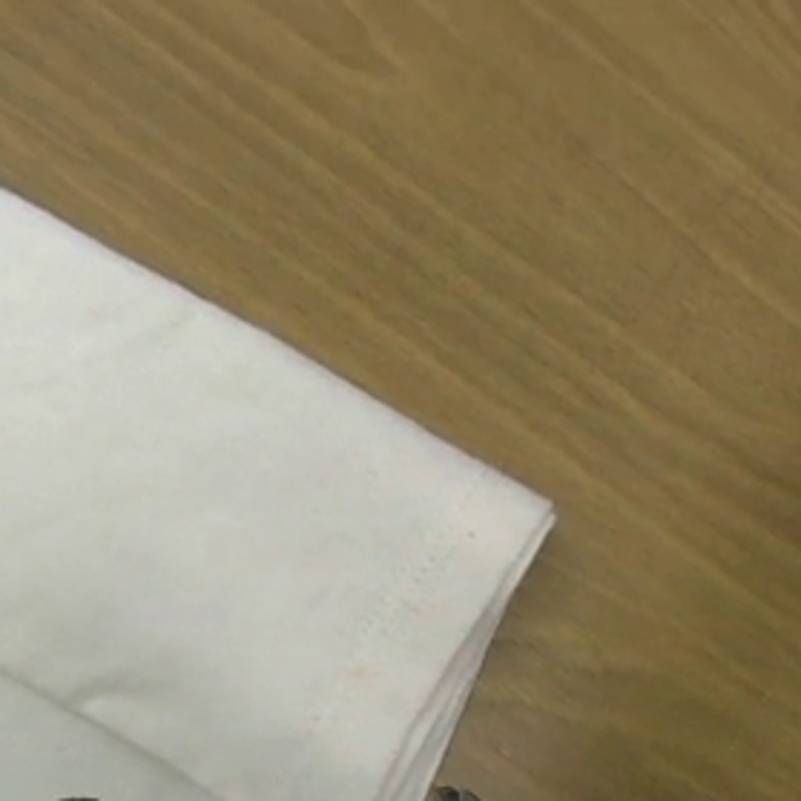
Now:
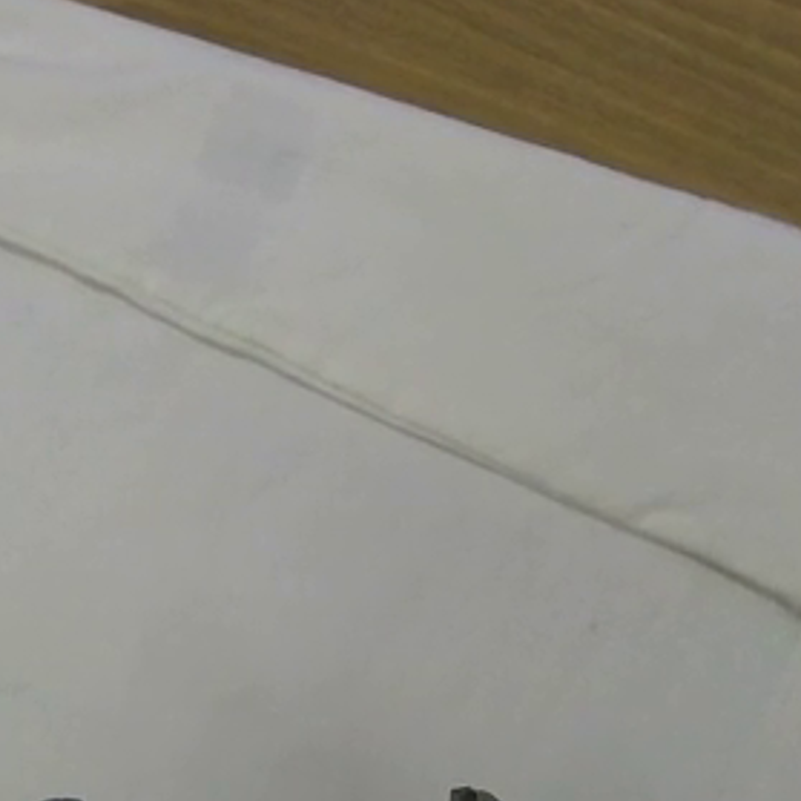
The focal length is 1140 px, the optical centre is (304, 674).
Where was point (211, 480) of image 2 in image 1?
out of view
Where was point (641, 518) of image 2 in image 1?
[86, 700]
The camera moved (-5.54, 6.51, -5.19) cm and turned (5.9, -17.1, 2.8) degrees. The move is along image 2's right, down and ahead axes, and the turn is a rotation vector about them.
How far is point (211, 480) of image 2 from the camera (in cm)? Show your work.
Same point in image 1: out of view, so can't triangulate
Depth ≈ 29.5 cm
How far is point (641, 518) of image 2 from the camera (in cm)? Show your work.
Same point in image 1: (86, 700)
Lens distortion: small
Corrected for the turn = (86, 700) rotated by (-5.9, 17.1, -2.8) degrees = (434, 820)
Parallax in y = 820 - 518 = 302 px
Pixels from centre = 820 - 674 = 146 px
Depth = (focal length · move down - pixels from centre · move ahead) / parallax = (1140 · 6.51 - 146 · (-5.19)) / 302 = (7421.4 - (-757.74)) / 302 = 8179.14 / 302 = 27.1 cm
